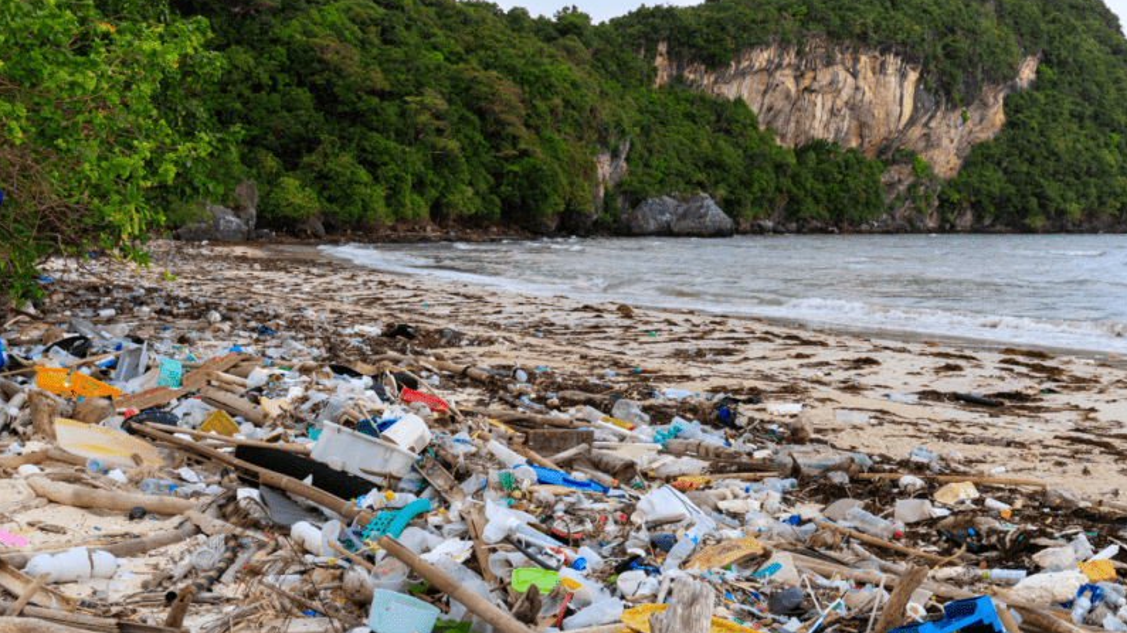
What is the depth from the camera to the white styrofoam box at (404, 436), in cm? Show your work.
Edge pixels: (394, 422), (428, 443)
Actual span parallel to the image plane ~ 25.4 cm
Span in the image = sqrt((428 - 394)**2 + (443 - 422)**2) = 40 px
Focal length ~ 830 px
Depth = focal length * actual span / span in the image = 830 * 25.4 / 40 = 527.0 cm
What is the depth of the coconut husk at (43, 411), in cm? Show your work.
Edge pixels: (39, 389), (50, 441)
Actual span parallel to the image plane ~ 34.2 cm
Span in the image = sqrt((50 - 39)**2 + (441 - 389)**2) = 53 px
Depth = focal length * actual span / span in the image = 830 * 34.2 / 53 = 535.6 cm
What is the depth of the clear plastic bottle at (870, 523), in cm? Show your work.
Edge pixels: (845, 514), (903, 535)
Actual span parallel to the image plane ~ 38.5 cm
Span in the image = sqrt((903 - 845)**2 + (535 - 514)**2) = 62 px
Depth = focal length * actual span / span in the image = 830 * 38.5 / 62 = 515.4 cm
